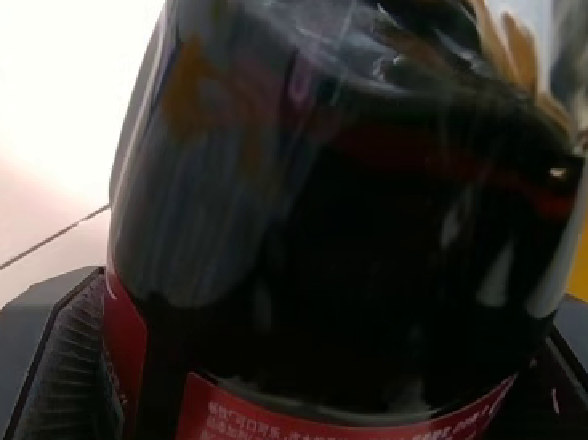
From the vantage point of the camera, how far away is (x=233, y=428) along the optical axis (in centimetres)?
6.2

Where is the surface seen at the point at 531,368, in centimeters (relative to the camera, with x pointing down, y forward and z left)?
(1.7, 7.6, -2.7)

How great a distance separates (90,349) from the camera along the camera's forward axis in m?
0.08

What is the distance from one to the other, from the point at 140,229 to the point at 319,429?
26mm

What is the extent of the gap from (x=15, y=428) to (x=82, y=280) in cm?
2.4

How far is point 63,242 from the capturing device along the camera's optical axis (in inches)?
6.94

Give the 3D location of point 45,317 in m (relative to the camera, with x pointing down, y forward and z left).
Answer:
(0.011, 0.071, 0.029)

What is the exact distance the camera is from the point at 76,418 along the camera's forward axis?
7.2 centimetres

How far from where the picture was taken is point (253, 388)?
2.35 inches

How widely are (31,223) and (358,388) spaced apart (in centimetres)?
14.5

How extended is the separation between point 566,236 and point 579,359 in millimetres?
15

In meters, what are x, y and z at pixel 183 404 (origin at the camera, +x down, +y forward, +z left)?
(0.019, 0.063, 0.011)

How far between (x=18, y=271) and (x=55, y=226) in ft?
0.06

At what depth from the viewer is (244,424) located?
0.06 m

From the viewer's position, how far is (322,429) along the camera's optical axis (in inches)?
2.38

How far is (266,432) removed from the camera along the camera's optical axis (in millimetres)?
61

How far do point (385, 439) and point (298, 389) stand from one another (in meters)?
0.01

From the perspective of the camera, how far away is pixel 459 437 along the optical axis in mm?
68
